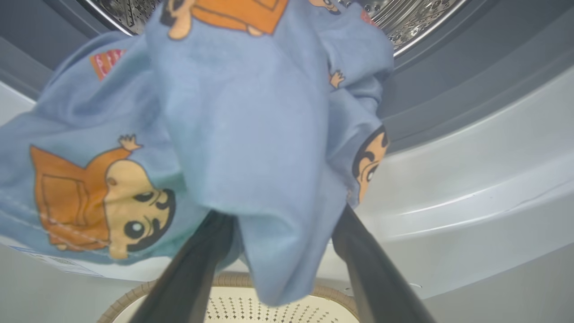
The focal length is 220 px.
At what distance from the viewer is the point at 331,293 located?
0.22 m

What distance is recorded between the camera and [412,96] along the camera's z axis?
0.14 metres

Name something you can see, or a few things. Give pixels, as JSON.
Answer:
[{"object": "steel drum", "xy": [403, 18]}, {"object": "clothes", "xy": [241, 134]}]

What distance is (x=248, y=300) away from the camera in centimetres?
24.9

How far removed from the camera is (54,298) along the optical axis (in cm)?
30.8

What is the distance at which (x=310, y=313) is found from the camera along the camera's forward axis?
0.24 metres

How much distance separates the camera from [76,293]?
317mm

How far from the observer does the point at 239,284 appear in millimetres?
230
